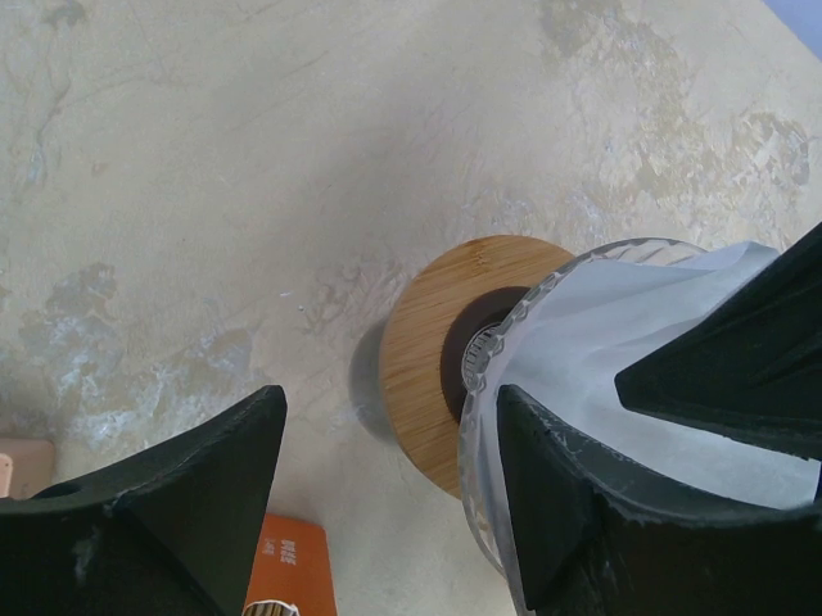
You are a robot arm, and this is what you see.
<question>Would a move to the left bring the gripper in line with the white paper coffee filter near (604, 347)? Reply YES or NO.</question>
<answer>NO</answer>
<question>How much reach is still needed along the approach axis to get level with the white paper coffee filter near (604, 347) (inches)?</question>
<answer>1 in</answer>
